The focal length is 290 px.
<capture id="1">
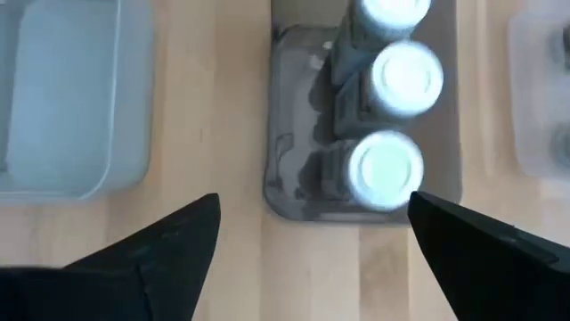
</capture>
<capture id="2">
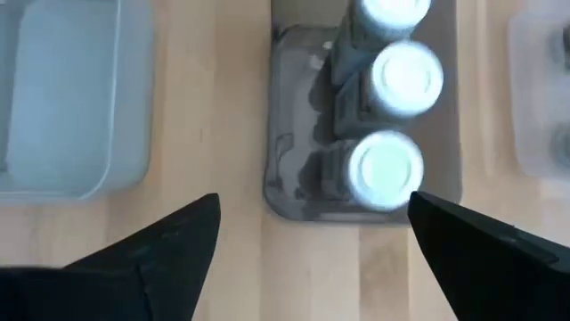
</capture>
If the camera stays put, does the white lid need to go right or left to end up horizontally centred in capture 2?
left
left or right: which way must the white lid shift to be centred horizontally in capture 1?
left
